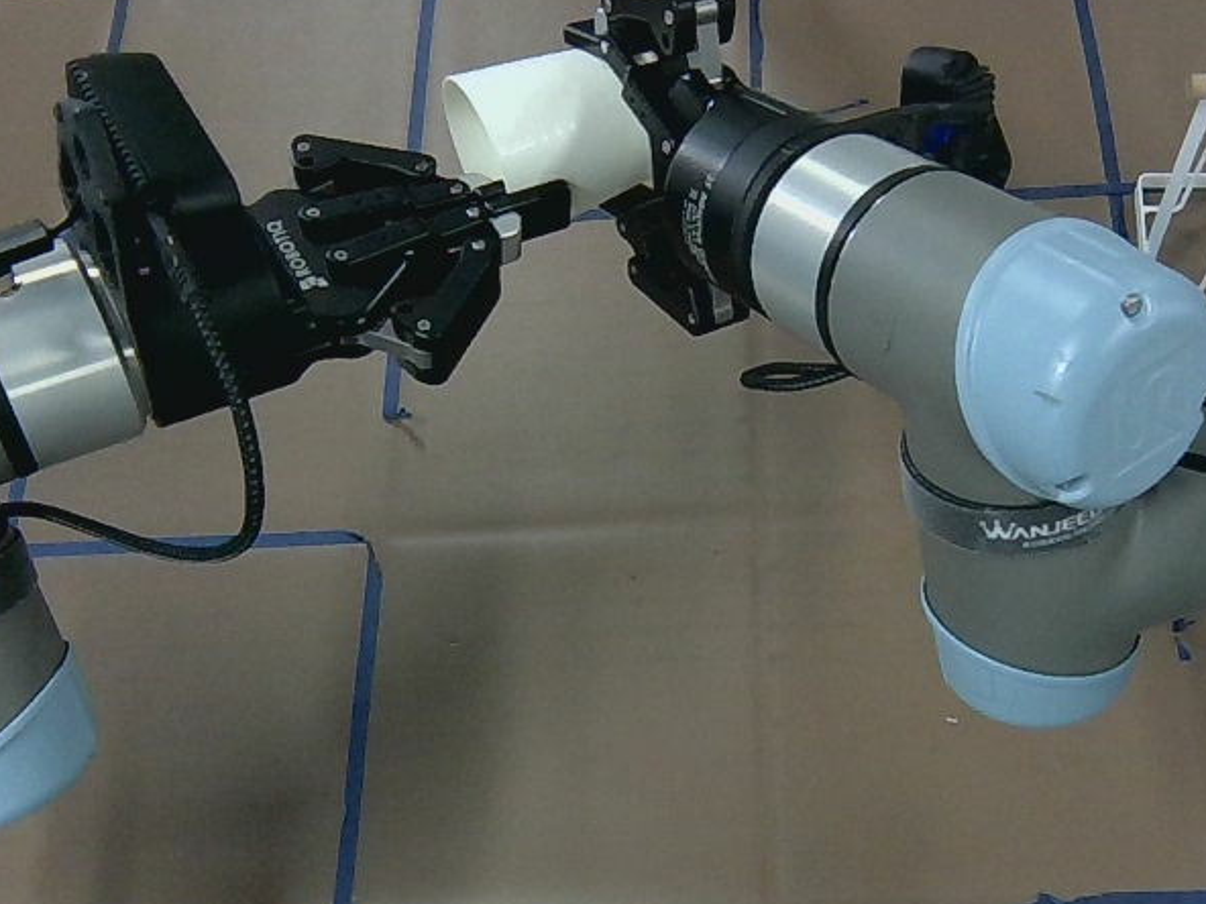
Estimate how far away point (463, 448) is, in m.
0.918
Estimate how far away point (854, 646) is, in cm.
84.5
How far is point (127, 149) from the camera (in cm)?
45.1
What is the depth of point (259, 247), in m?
0.511
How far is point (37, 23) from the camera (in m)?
1.095
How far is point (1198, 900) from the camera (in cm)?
77.7
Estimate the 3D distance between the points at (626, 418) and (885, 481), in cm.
17.1
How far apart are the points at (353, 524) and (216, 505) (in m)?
0.093
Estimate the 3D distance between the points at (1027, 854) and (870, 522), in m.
0.219
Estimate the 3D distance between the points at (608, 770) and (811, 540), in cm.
18.7
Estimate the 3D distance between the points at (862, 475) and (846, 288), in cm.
44.5
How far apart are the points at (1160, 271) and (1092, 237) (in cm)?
2.5
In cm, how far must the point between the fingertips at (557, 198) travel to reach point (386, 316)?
9.4
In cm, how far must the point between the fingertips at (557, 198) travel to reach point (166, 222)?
18.6
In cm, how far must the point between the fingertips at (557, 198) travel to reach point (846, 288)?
18.9
